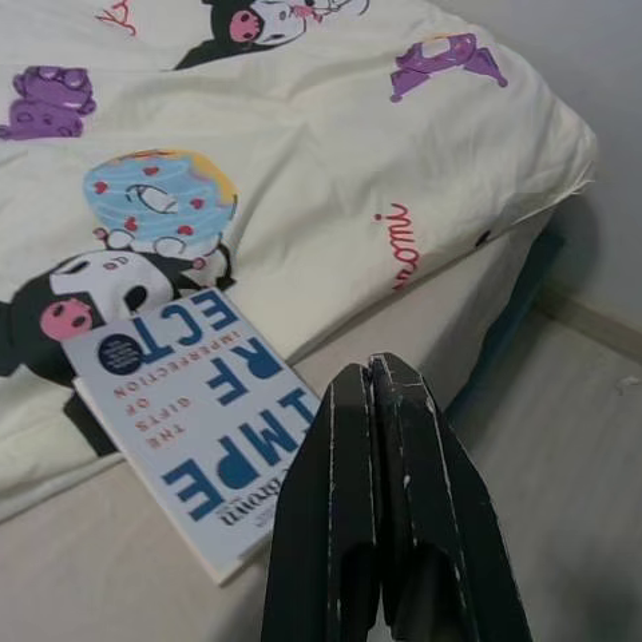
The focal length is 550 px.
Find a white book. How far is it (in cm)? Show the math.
Pixel: (197, 413)
Opposite edges: (134, 470), (284, 362)
Apparent span = √((284 - 134)² + (470 - 362)²) = 185 px
Actual span ≈ 13.8 cm
Depth = focal length · actual span / apparent span = 550 · 13.8 / 185 = 41.0 cm
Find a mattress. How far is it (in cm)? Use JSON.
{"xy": [35, 577], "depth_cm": 37.9}
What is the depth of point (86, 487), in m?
0.41
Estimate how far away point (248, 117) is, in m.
0.55
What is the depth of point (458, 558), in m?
0.07
